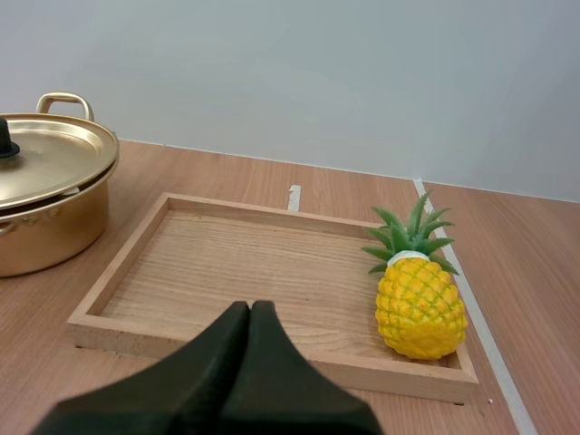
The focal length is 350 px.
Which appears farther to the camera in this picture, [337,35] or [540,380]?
[337,35]

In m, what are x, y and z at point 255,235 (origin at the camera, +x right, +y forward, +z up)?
(-0.035, 0.331, -0.013)

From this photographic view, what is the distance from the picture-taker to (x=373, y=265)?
316 millimetres

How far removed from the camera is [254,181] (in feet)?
1.411

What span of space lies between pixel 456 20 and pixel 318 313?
0.328 m

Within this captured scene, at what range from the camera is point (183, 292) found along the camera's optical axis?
0.266 metres

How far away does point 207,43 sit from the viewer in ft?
1.297

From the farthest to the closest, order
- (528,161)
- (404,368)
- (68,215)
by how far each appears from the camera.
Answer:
1. (528,161)
2. (68,215)
3. (404,368)

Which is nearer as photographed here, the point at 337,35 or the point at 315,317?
the point at 315,317

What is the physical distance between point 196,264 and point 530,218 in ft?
1.325

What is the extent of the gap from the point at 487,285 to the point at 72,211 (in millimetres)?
360

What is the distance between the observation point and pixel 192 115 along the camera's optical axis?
452mm

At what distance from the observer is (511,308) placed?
12.00 inches

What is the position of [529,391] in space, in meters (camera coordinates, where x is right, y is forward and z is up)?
(0.165, 0.242, -0.118)

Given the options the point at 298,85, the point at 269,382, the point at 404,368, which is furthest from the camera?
the point at 298,85

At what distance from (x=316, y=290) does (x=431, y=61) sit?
28.7 cm

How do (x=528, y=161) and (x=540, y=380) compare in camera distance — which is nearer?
(x=540, y=380)

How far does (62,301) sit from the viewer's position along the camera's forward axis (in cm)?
25.8

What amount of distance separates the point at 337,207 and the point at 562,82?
0.284 metres

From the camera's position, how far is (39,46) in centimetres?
41.4

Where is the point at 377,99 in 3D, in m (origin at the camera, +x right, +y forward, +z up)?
(0.101, 0.417, 0.145)

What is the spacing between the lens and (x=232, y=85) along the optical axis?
42.3cm

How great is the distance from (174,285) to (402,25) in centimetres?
34.2
